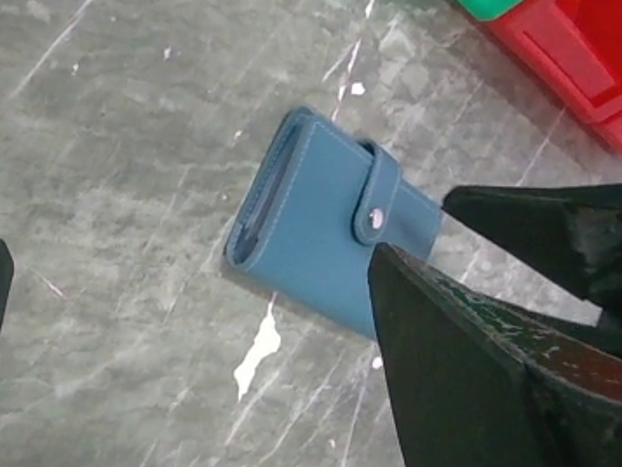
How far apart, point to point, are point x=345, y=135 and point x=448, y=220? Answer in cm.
11.4 cm
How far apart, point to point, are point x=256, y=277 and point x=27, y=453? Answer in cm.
10.9 cm
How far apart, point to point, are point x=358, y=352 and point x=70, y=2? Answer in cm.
22.1 cm
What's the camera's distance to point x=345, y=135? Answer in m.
0.299 m
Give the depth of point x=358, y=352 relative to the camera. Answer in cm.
35.8 cm
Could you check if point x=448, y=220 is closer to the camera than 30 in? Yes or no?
yes
